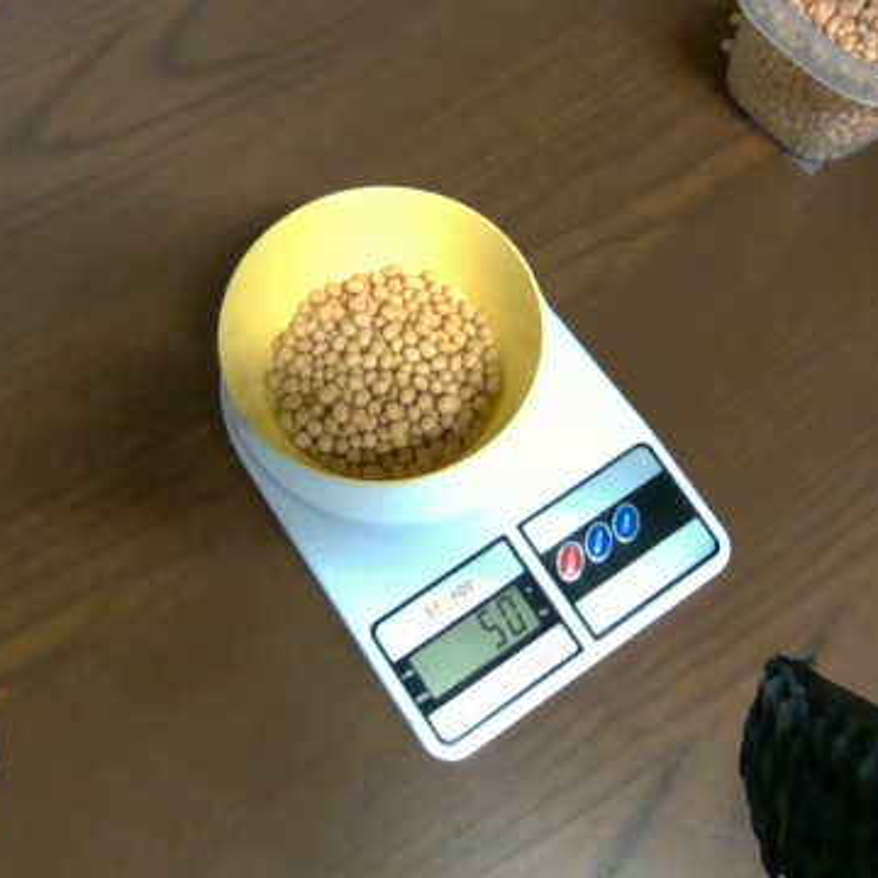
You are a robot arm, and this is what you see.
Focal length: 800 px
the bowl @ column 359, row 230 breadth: 11.9 cm
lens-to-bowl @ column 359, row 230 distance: 32.2 cm
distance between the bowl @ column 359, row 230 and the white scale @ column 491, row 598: 15.8 cm
